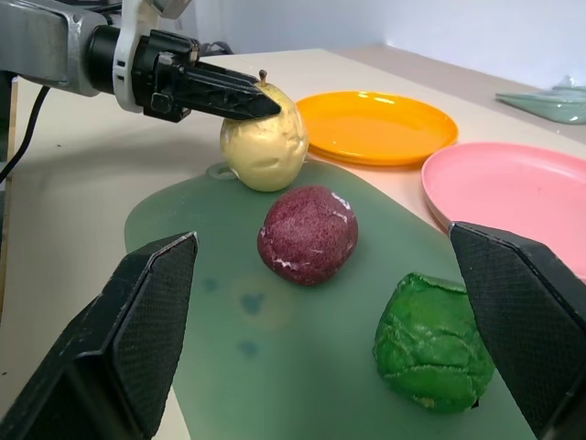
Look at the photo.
The difference in camera distance, point (27, 236) minus point (328, 381), is 9 cm.
The difference in camera distance, point (511, 223) minus point (82, 278), is 6 cm.
The difference in camera distance, point (169, 183) minus point (285, 217), is 12 cm.
